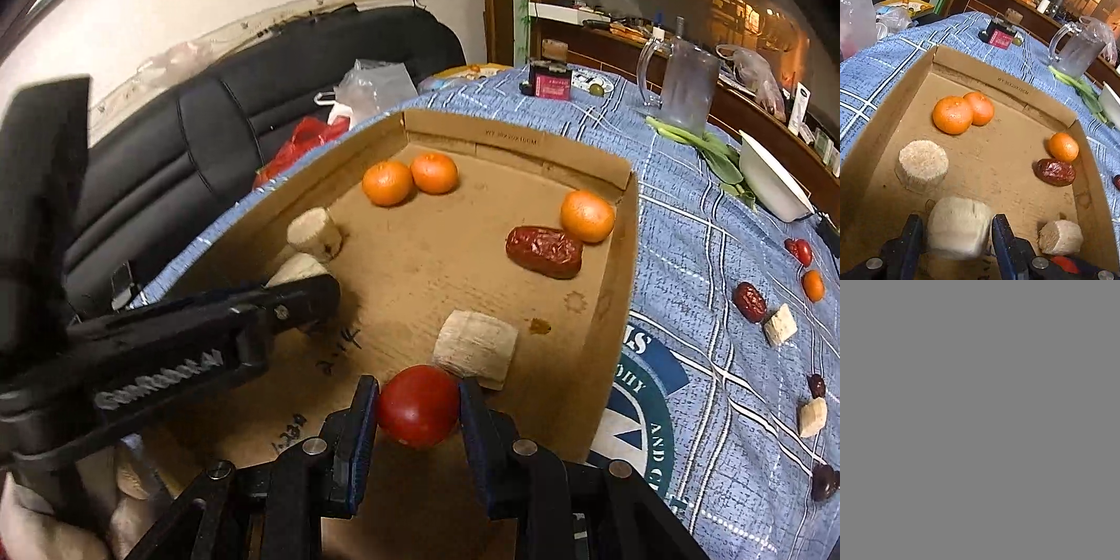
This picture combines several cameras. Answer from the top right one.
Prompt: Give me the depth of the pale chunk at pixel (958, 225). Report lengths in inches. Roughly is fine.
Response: Depth: 4 in.

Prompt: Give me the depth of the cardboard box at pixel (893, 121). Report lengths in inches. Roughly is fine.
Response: Depth: 6 in.

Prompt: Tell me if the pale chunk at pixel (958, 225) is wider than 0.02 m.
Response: yes

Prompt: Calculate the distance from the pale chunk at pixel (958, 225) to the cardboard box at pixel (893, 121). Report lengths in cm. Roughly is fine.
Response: My estimate is 10 cm.

